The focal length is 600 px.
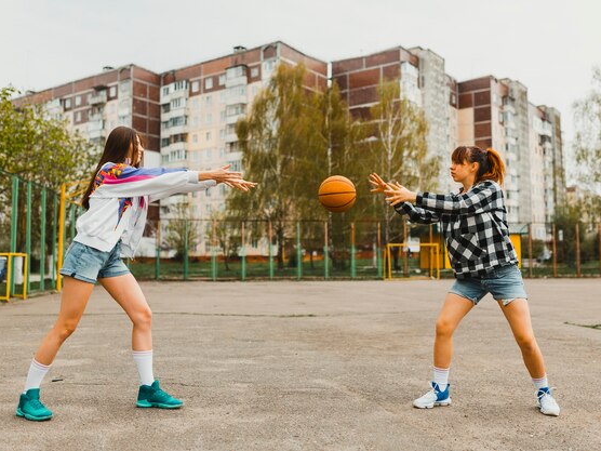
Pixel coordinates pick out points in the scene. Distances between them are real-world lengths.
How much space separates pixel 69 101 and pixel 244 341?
76772 millimetres

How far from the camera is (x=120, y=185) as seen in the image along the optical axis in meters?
3.90

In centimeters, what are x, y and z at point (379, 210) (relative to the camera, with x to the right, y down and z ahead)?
(481, -92, 3660)

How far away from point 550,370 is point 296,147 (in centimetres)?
3209

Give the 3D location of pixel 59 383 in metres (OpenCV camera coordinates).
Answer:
(-1.92, 1.26, 4.82)

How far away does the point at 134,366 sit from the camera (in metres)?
5.60

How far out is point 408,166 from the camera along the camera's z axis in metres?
36.9

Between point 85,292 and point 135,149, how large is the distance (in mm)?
1016

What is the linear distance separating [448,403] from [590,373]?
1.87 m

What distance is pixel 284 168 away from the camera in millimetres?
37217

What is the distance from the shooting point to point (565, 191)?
43.6 meters

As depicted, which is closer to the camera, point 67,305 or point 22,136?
point 67,305

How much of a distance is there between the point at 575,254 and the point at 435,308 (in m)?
21.1

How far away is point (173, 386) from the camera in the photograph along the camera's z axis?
15.6ft

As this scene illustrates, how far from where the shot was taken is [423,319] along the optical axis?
32.4 ft

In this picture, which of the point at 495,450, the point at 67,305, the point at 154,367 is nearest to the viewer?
the point at 495,450

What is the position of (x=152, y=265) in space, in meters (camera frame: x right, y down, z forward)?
(-6.53, 1.77, 26.74)

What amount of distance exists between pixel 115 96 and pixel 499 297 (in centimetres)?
7263

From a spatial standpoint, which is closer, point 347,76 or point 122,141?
point 122,141

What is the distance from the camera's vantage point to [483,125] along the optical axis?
7323 cm

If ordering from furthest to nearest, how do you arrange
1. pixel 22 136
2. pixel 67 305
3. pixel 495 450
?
pixel 22 136, pixel 67 305, pixel 495 450

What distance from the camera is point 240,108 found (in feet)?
215

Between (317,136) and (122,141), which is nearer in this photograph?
(122,141)
